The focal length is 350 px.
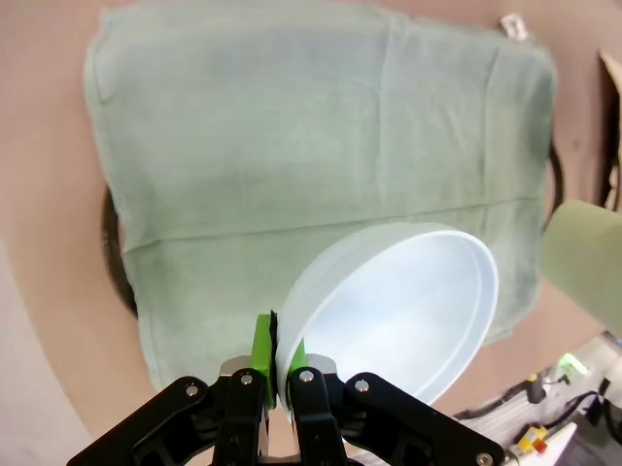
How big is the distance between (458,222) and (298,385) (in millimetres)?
260

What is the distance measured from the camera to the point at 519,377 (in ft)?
1.437

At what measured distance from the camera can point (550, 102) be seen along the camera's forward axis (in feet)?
0.912

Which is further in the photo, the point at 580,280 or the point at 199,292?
the point at 199,292

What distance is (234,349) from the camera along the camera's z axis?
289mm

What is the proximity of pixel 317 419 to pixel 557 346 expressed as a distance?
55.3 centimetres

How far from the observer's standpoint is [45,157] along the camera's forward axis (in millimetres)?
212

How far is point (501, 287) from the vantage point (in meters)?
0.347

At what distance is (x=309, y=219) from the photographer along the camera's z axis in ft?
0.895

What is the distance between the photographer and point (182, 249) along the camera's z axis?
0.839 feet

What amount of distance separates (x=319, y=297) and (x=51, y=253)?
24.0 cm

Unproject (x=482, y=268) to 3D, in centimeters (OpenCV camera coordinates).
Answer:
(8.3, 1.3, 15.0)

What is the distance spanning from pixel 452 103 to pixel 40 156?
339mm

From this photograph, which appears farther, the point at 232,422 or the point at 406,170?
the point at 406,170

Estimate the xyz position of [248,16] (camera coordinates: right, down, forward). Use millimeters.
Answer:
(-39, -157, 212)

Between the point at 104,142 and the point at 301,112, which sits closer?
the point at 104,142

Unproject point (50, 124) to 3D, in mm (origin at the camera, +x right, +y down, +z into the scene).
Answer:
(-190, -86, 206)

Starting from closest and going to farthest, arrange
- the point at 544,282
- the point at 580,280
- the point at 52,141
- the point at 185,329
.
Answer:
the point at 580,280 < the point at 52,141 < the point at 185,329 < the point at 544,282

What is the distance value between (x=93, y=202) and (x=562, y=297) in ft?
1.871

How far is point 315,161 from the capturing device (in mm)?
261

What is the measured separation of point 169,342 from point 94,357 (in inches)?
3.34

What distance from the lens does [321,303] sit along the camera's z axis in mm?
112

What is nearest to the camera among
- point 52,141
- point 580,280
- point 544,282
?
point 580,280
